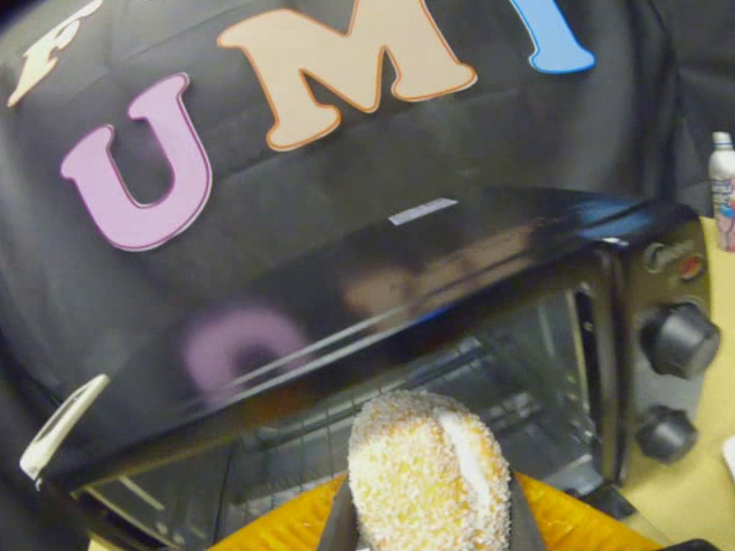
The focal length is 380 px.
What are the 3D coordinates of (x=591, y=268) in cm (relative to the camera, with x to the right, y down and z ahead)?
(6.9, -0.5, 10.3)

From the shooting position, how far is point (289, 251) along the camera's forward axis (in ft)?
1.894

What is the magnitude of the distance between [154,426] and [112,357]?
63.8 cm

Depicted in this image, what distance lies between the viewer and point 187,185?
1.729ft

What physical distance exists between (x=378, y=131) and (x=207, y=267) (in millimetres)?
351

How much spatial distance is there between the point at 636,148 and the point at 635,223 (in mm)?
695

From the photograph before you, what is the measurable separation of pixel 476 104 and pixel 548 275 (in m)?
0.550

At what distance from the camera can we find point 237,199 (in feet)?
1.785

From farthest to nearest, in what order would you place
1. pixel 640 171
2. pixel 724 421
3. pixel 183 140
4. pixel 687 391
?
pixel 640 171 > pixel 183 140 > pixel 724 421 > pixel 687 391

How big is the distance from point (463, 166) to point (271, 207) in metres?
0.303

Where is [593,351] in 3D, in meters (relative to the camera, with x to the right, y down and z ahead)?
(0.085, 0.031, 0.122)

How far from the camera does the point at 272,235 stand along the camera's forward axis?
56.8cm

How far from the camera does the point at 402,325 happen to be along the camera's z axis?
0.101 metres

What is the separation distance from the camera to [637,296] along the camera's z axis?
0.103 m

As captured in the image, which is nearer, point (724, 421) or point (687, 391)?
point (687, 391)

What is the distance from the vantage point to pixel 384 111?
1.732ft

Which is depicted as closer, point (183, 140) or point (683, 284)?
point (683, 284)

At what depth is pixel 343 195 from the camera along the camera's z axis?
22.15 inches

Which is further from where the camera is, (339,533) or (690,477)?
(690,477)

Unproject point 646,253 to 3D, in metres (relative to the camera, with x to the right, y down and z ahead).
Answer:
(0.089, -0.012, 0.099)

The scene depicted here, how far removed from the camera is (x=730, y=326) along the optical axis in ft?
0.776

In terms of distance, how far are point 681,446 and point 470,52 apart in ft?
2.131

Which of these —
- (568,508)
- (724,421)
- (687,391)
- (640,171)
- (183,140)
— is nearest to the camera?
(568,508)
